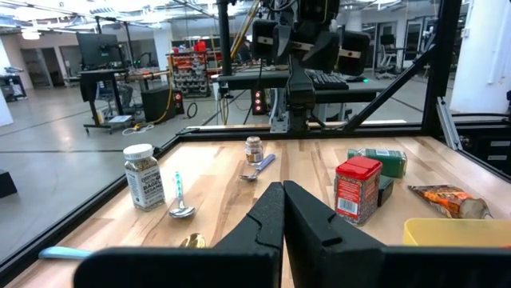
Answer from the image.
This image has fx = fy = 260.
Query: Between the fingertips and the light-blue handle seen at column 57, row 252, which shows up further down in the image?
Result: The light-blue handle seen at column 57, row 252.
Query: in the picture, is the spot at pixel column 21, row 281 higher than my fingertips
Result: No.
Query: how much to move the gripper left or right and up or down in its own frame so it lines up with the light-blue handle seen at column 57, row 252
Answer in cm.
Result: Left: 28.0cm, then down: 19.6cm.
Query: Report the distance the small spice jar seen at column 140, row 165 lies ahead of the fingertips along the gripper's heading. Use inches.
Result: 11.5in.
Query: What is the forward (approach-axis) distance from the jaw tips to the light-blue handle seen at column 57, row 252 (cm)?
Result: 17.7cm.
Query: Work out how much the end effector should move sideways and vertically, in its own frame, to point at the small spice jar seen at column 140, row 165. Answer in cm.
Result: Left: 20.4cm, then down: 11.8cm.
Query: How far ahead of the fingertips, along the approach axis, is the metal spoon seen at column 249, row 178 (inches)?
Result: 14.5in.
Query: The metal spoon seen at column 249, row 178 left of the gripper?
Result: Yes.
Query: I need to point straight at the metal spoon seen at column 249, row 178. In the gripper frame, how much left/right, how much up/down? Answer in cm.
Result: Left: 2.8cm, then down: 18.2cm.
